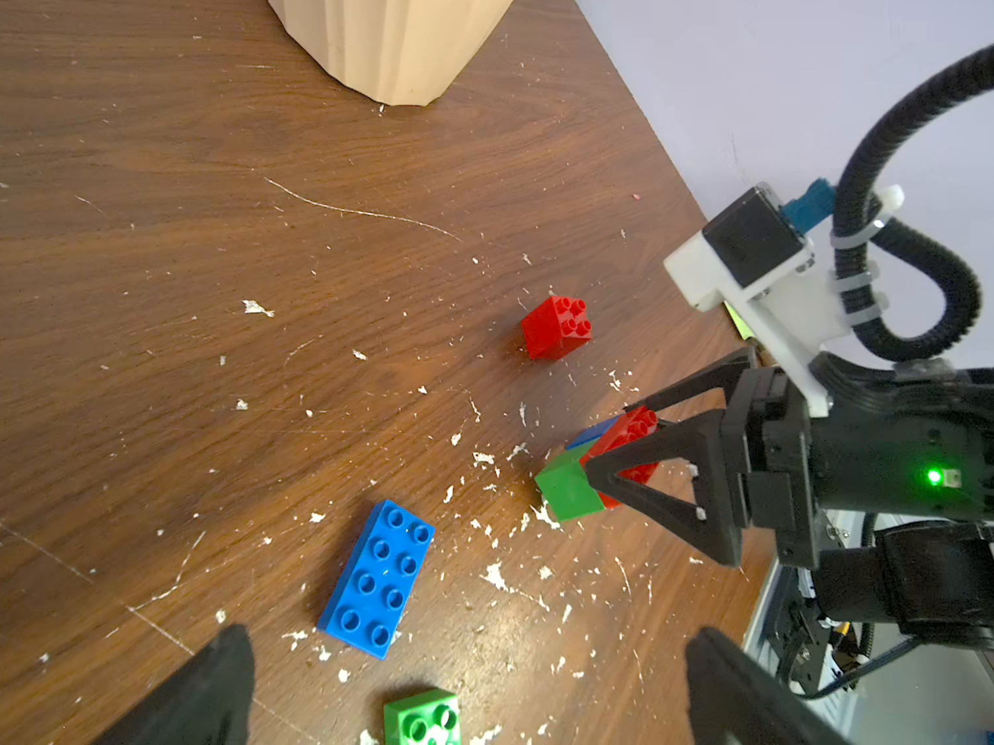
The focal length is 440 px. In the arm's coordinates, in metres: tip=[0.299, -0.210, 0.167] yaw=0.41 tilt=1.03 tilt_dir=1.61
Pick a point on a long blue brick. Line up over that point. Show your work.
Long blue brick: pixel (366, 606)
Where the gripper would land: (303, 620)
Error right in the image: about 0.024 m
Error up in the image: about 0.005 m
Image right, in the arm's axes = (cos(yaw), sin(yaw)) = (cos(0.41), sin(0.41)) = (0.917, 0.399)
Image up, in the arm's axes = (-sin(yaw), cos(yaw)) = (-0.399, 0.917)
Move = error right * image right + error up * image up = 0.024 * (0.917, 0.399) + 0.005 * (-0.399, 0.917) = (0.020, 0.014) m
Goal = tip + move = (0.299, -0.210) + (0.020, 0.014) = (0.319, -0.196) m
Length of the move = sqrt(0.020^2 + 0.014^2) = 0.024 m
Lined up before moving (within 0.02 m)? 0.024 >= 0.02, so no
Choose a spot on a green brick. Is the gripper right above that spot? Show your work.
Green brick: pixel (422, 719)
Where the gripper would land: (303, 620)
Error right in the image: about 0.054 m
Error up in the image: about -0.038 m
Image right, in the arm's axes = (cos(yaw), sin(yaw)) = (cos(0.41), sin(0.41)) = (0.917, 0.399)
Image up, in the arm's axes = (-sin(yaw), cos(yaw)) = (-0.399, 0.917)
Move = error right * image right + error up * image up = 0.054 * (0.917, 0.399) + (-0.038) * (-0.399, 0.917) = (0.065, -0.013) m
Goal = tip + move = (0.299, -0.210) + (0.065, -0.013) = (0.364, -0.223) m
Length of the move = sqrt(0.065^2 + (-0.013)^2) = 0.066 m
Lined up (within 0.02 m)? 0.066 >= 0.02, so no
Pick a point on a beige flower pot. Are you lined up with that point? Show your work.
Beige flower pot: pixel (392, 21)
Where the gripper would land: (303, 620)
Error right in the image: about -0.012 m, ignoring height (the point only appears right of the landing spot because of the viewpoint)
Error up in the image: about 0.321 m
Image right, in the arm's axes = (cos(yaw), sin(yaw)) = (cos(0.41), sin(0.41)) = (0.917, 0.399)
Image up, in the arm's axes = (-sin(yaw), cos(yaw)) = (-0.399, 0.917)
Move = error right * image right + error up * image up = -0.012 * (0.917, 0.399) + 0.321 * (-0.399, 0.917) = (-0.139, 0.290) m
Goal = tip + move = (0.299, -0.210) + (-0.139, 0.290) = (0.160, 0.080) m
Length of the move = sqrt((-0.139)^2 + 0.290^2) = 0.322 m
Lined up (within 0.02 m)? 0.322 >= 0.02, so no
